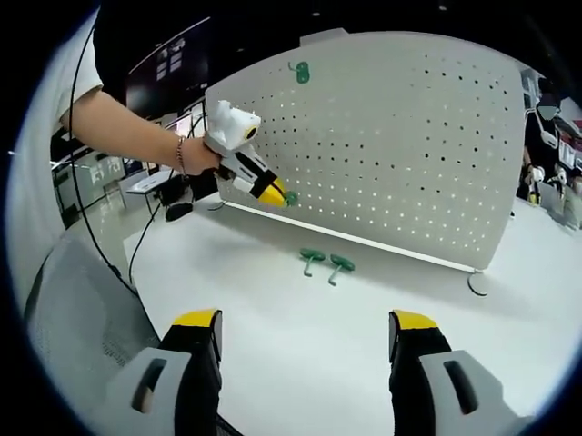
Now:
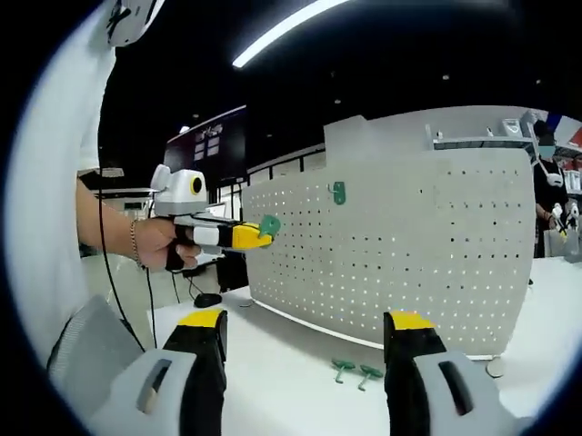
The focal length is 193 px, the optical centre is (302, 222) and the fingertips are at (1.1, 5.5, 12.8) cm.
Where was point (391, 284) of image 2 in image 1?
[360, 179]
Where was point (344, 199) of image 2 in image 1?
[308, 78]
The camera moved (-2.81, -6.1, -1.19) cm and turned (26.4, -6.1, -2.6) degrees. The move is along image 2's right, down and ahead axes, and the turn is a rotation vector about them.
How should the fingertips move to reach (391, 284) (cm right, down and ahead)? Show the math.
Match in image 1: (360, 179)
Lens distortion: too large to triangulate
Depth by eye ~ 30.4 cm
Right of the camera ~ 15.8 cm
Down from the camera ~ 11.0 cm
From the fingertips = (right, down, depth) - fingertips = (15.8, 11.0, 30.4) - (1.1, 5.5, 12.8) = (14.7, 5.5, 17.6) cm
Between the fingers? no
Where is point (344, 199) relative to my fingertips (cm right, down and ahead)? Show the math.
Match in image 1: (308, 78)
Lens distortion: noticeable, but triangulation still works here
Without the rotation = (308, 78) rotated by (-26.4, 6.1, 2.6) degrees = (330, 187)
Shift in x = 330 - 344 = -14 px
Pixels from centre = 330 - 302 = 28 px
Depth = (focal length * move right - pixels from centre * move ahead) / shift = (193 * (-2.81) - 28 * (-1.19)) / (-14) = (-542.33 - (-33.32)) / (-14) = -509.01 / (-14) = 36.4 cm
Right of the camera ~ 8.0 cm
Down from the camera ~ -4.5 cm
From the fingertips = (right, down, depth) - fingertips = (8.0, -4.5, 36.4) - (1.1, 5.5, 12.8) = (6.9, -10.0, 23.6) cm
Between the fingers? no
